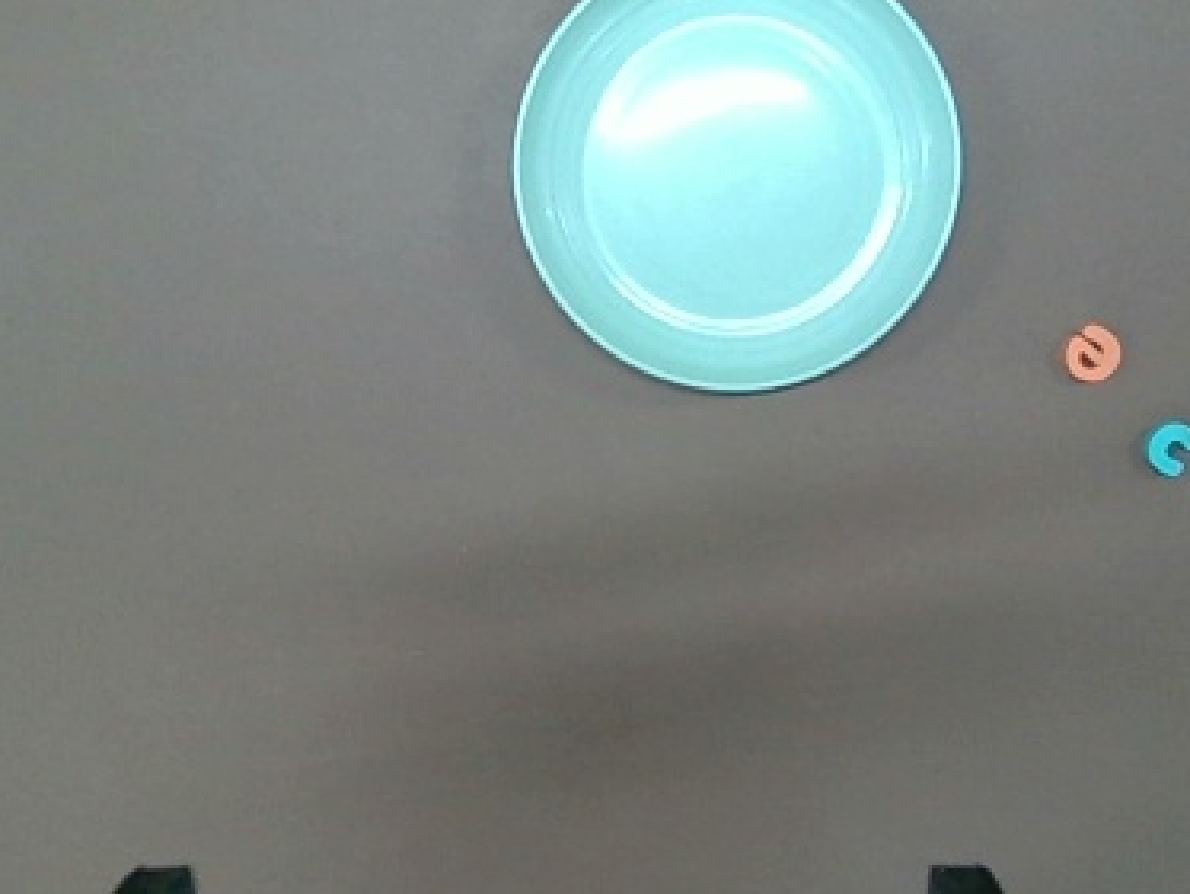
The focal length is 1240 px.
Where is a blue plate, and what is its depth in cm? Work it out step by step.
Pixel: (738, 138)
Opposite edges: (515, 164), (958, 164)
Span in the image = 958 - 515 = 443 px
True span ≈ 19.6 cm
Depth = focal length · true span / span in the image = 1240 · 19.6 / 443 = 54.9 cm
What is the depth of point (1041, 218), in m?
0.571
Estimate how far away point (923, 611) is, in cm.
59.7
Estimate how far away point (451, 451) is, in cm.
59.1
